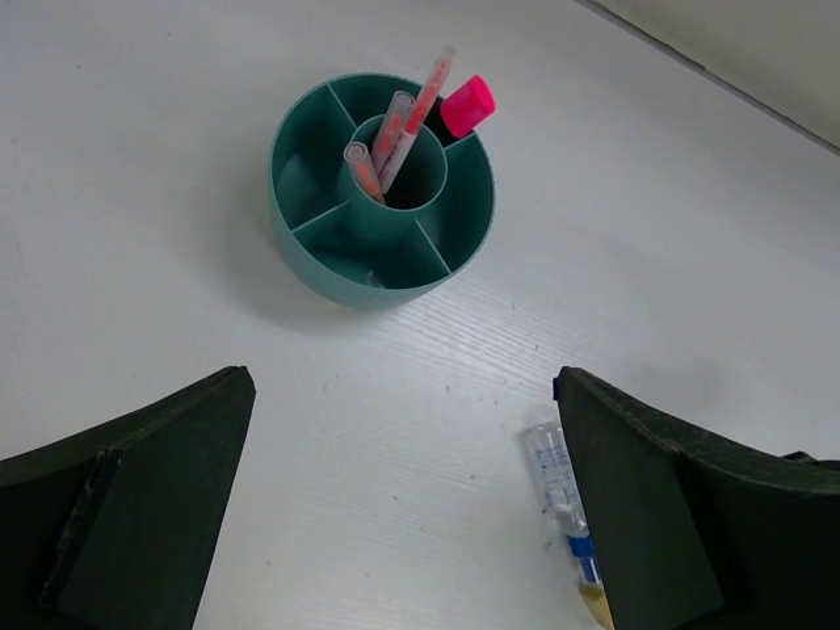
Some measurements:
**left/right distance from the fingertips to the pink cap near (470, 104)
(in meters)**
Right 0.037 m

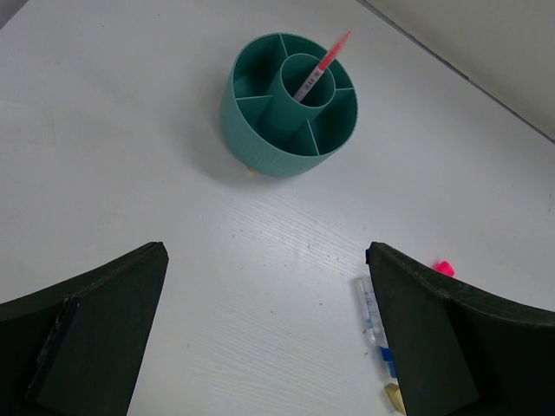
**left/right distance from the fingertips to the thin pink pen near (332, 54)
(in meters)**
Right 0.060 m

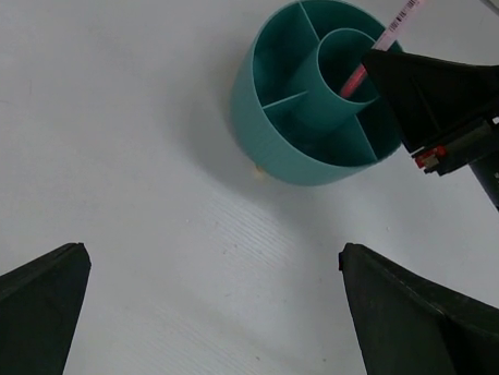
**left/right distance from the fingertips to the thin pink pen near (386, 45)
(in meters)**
Right 0.119 m

